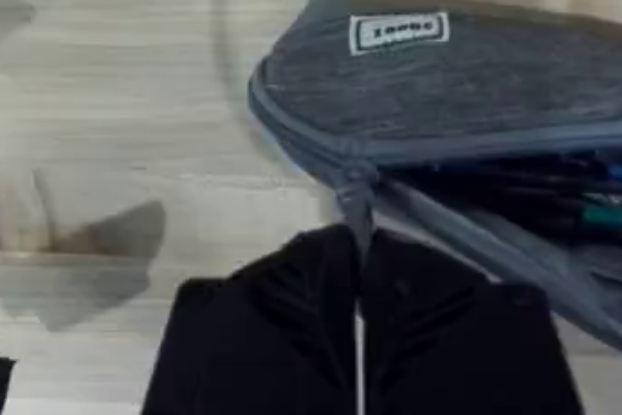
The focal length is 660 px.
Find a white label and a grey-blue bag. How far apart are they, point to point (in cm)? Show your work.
White label: pixel (377, 33), depth ≈ 24.5 cm
Grey-blue bag: pixel (410, 82), depth ≈ 23.0 cm
Difference in the image plane ≈ 2.3 cm
Depth difference = 24.5 − 23.0 = 1.5 cm
Total distance = √(difference in the image plane² + depth difference²) = √(2.3² + 1.5²) = 2.7 cm
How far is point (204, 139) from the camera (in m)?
0.312
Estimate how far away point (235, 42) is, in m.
0.295
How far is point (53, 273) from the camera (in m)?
0.342
